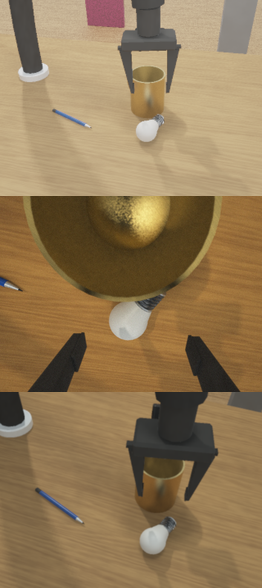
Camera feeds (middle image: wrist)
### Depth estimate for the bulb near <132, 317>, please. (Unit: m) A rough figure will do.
0.18

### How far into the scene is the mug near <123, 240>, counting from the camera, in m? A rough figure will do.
0.17

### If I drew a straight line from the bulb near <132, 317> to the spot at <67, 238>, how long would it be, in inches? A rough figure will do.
4

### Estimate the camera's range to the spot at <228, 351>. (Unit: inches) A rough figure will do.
10

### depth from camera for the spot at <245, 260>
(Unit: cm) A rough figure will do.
19

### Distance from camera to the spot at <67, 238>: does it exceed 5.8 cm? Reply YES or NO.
YES

